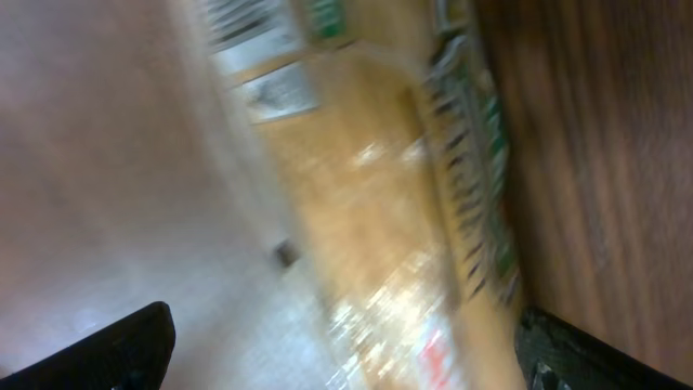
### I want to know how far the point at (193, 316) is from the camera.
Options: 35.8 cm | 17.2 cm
17.2 cm

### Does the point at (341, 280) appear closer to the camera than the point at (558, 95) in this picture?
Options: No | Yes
Yes

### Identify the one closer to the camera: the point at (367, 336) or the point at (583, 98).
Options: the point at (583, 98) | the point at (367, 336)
the point at (367, 336)

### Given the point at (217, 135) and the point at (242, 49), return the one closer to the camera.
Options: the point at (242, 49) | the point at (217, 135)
the point at (242, 49)

